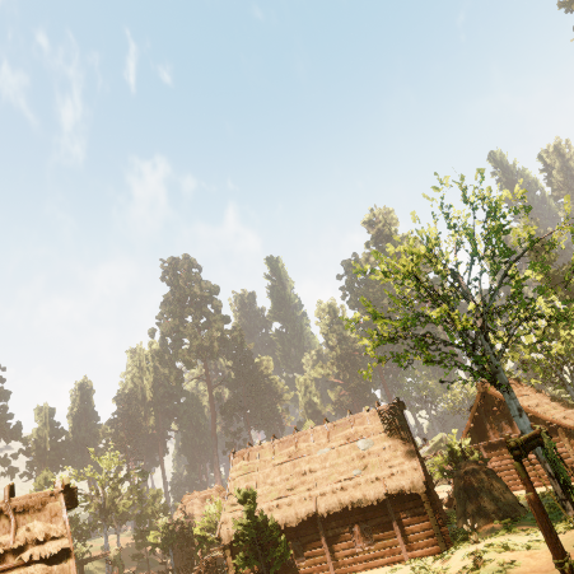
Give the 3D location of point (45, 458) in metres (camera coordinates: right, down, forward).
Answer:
(-42.88, 30.36, 70.41)

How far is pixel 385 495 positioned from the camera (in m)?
21.8

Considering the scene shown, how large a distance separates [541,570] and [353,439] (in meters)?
13.6

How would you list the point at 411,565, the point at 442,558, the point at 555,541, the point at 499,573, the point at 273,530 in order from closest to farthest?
1. the point at 555,541
2. the point at 499,573
3. the point at 442,558
4. the point at 411,565
5. the point at 273,530

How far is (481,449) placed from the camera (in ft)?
109

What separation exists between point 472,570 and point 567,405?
26.6m

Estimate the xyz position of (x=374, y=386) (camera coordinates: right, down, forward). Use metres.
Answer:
(16.86, 19.33, 79.86)

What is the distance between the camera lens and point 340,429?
2734cm

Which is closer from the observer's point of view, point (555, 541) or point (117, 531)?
point (555, 541)

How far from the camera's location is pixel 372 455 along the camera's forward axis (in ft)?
80.3

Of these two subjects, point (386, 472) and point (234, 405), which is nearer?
point (386, 472)

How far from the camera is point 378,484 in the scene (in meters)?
22.5

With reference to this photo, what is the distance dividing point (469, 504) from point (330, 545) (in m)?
7.69

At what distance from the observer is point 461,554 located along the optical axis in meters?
16.6

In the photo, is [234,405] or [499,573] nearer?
[499,573]

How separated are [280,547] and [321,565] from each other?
10.1 ft

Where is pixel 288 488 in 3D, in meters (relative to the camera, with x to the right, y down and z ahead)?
(0.01, 12.24, 24.78)

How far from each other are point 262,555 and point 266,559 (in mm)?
373

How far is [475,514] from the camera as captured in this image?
2124 cm

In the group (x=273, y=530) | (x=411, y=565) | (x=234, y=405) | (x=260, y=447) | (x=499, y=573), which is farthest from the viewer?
(x=234, y=405)

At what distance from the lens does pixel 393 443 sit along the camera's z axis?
79.8ft

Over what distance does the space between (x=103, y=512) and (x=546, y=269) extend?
4959 centimetres

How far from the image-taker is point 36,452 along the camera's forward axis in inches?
2828
